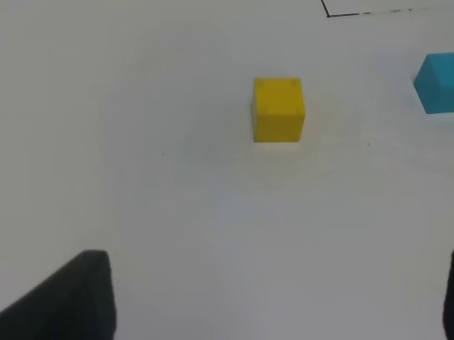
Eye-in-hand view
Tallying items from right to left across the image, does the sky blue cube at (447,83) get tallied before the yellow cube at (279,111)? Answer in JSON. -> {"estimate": "yes"}
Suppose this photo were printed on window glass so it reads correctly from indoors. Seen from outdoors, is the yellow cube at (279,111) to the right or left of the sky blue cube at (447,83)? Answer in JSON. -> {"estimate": "right"}
